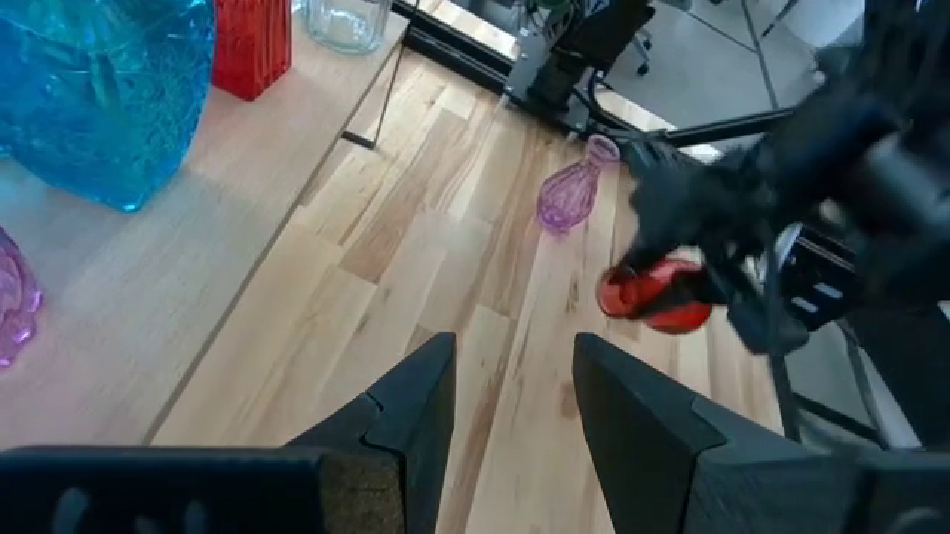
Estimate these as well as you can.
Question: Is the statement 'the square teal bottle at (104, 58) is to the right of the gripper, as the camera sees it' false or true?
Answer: false

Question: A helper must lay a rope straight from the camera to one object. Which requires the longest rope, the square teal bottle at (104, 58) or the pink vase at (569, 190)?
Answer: the pink vase

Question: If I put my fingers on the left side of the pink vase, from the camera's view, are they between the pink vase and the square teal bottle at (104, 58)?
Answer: yes

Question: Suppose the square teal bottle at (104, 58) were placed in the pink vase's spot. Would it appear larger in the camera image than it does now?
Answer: no

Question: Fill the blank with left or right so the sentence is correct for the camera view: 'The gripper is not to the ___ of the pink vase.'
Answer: right

